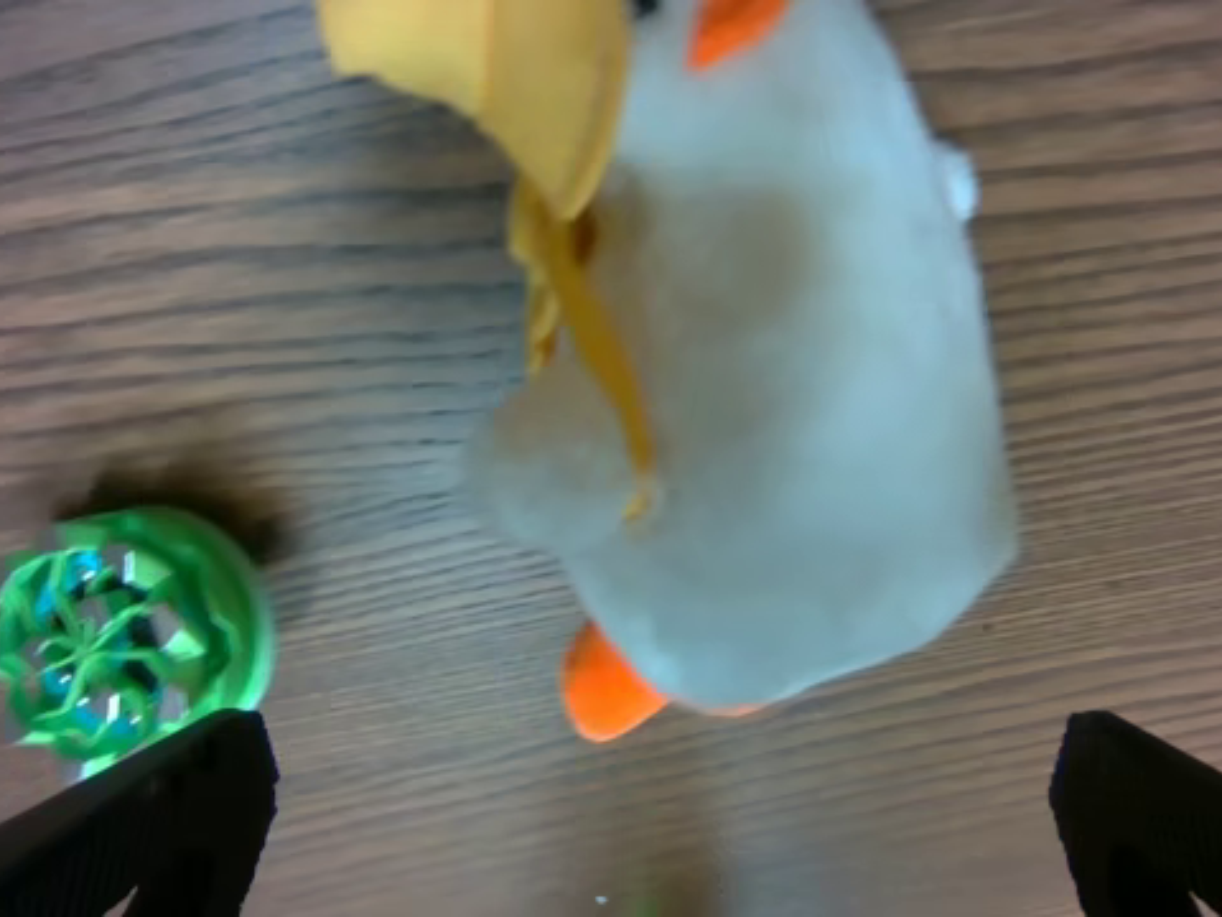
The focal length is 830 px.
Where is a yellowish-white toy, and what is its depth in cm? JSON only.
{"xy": [739, 454], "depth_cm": 10.0}
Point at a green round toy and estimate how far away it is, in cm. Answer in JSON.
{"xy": [128, 638], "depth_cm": 15.8}
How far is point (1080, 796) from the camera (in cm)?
8.9
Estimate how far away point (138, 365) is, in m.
0.156
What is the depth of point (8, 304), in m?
0.147
